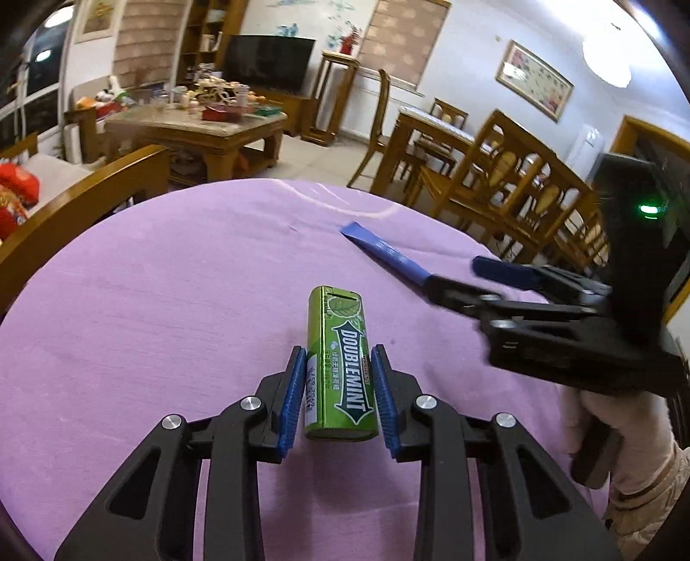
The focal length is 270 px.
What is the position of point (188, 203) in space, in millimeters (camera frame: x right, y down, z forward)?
(-132, -75, 198)

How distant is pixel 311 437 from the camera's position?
9.9 cm

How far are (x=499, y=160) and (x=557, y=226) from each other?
2.354 ft

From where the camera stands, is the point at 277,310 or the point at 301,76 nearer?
the point at 277,310

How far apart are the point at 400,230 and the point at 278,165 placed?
2.072 meters

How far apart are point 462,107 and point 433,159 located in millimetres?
868

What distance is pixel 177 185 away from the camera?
4.770 feet

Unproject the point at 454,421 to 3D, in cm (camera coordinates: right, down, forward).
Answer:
(3.4, 3.9, 6.7)

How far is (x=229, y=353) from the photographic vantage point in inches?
5.13

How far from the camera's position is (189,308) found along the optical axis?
138 mm

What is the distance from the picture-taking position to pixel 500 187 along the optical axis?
115.9 cm

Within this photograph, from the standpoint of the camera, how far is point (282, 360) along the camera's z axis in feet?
0.451

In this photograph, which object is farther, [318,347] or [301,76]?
[301,76]

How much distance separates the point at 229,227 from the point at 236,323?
91 mm

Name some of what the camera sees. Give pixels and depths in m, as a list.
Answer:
- green gum pack [341,367]: 0.109 m
- purple tablecloth [151,302]: 0.131 m

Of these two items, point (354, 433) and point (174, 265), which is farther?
point (174, 265)

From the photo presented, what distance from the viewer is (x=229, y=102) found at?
135.0cm

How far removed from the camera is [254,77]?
2.358 m
